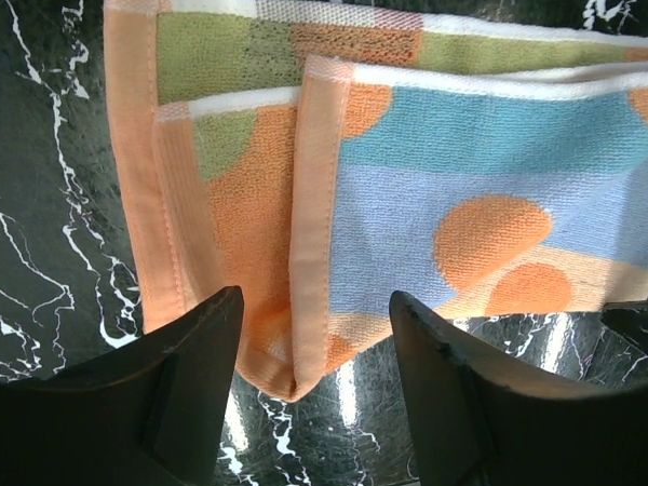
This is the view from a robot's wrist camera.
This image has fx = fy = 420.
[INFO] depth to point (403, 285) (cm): 16.8
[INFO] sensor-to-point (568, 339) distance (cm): 26.5
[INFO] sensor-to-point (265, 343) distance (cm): 16.2
